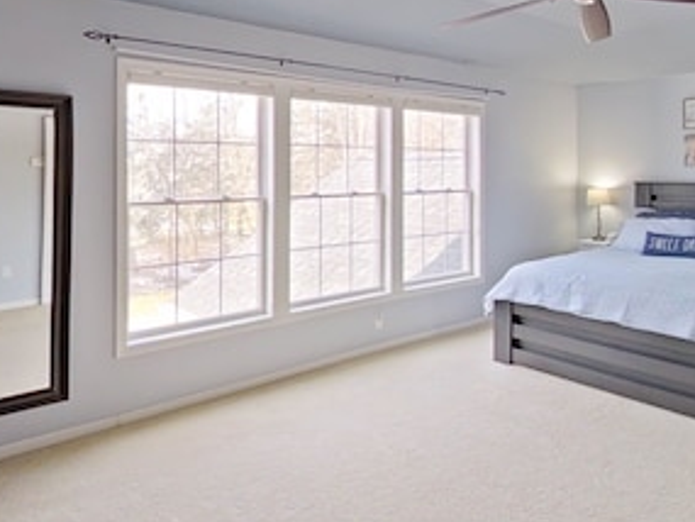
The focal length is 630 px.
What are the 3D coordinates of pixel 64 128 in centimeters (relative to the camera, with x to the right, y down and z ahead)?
(-148, -76, 370)

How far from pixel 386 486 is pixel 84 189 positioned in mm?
2306

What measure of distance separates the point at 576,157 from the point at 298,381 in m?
3.82

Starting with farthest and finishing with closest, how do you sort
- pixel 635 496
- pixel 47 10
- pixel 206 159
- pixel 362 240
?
pixel 362 240 → pixel 206 159 → pixel 47 10 → pixel 635 496

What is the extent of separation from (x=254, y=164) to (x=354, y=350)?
5.28 feet

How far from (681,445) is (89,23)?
398 cm

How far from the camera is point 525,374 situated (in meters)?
4.44

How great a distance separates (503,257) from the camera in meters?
5.90

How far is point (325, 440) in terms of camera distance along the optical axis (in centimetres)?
366

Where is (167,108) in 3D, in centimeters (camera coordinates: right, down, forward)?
(-107, -98, 411)

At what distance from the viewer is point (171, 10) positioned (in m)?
3.92

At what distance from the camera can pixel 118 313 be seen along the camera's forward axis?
158 inches

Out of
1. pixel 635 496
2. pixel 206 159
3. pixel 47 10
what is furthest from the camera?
pixel 206 159

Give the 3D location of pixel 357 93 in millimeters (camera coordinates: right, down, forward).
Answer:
(104, -1290, 4735)

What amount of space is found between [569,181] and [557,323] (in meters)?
2.60

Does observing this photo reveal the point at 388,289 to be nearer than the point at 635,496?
No

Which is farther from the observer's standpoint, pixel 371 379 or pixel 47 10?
pixel 371 379

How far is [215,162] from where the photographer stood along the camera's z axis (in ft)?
14.3

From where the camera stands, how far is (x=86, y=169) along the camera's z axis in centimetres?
383

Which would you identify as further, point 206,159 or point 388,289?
point 388,289

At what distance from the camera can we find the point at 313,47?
4464 millimetres

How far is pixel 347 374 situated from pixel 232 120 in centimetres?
193

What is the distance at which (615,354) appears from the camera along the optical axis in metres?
3.94
